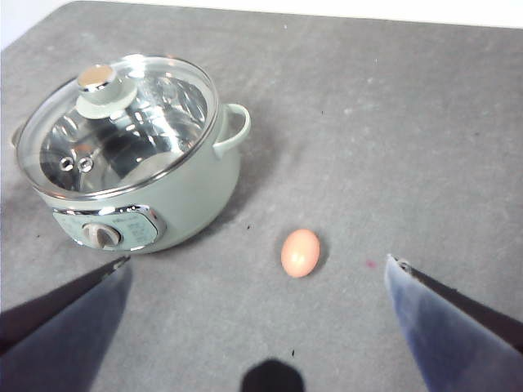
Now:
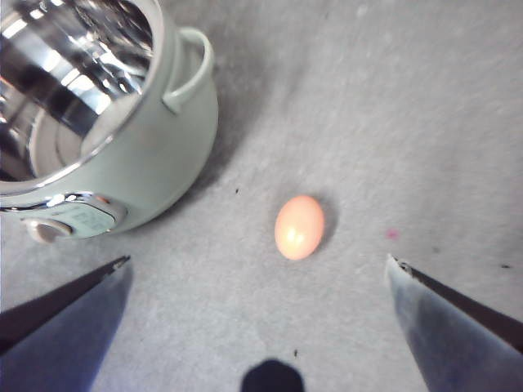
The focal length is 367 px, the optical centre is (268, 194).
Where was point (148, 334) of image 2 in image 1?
[164, 338]
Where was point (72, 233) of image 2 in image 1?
[119, 243]
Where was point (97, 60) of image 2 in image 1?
[151, 121]
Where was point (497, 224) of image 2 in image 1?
[447, 260]
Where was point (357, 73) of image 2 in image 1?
[344, 151]
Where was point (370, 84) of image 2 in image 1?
[354, 159]
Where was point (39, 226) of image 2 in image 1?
[99, 231]
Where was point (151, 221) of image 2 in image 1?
[174, 247]
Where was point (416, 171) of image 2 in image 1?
[388, 220]
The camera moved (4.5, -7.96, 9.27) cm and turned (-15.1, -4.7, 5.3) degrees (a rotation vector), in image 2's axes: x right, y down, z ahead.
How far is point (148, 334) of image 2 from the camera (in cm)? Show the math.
In image 1: (164, 338)
Lens distortion: small
Without the rotation = (164, 338) rotated by (15.1, 4.7, -5.3) degrees = (210, 240)
Shift in y = 240 - 334 = -94 px
Pixels from centre = 240 - 194 = 46 px
Depth = (focal length × move down - pixels from centre × move ahead) / shift = (367 × (-7.96) - 46 × 9.27) / (-94) = (-2921.32 - 426.42) / (-94) = -3347.74 / (-94) = 35.6 cm
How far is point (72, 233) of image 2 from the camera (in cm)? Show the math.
In image 1: (119, 243)
Lens distortion: small
Without the rotation = (119, 243) rotated by (15.1, 4.7, -5.3) degrees = (154, 158)
Shift in x = 154 - 72 = 82 px
Pixels from centre = 154 - 268 = -114 px
Depth = (focal length × move right - pixels from centre × move ahead) / shift = (367 × 4.5 - (-114) × 9.27) / 82 = (1651.5 - (-1056.78)) / 82 = 2708.28 / 82 = 33.0 cm
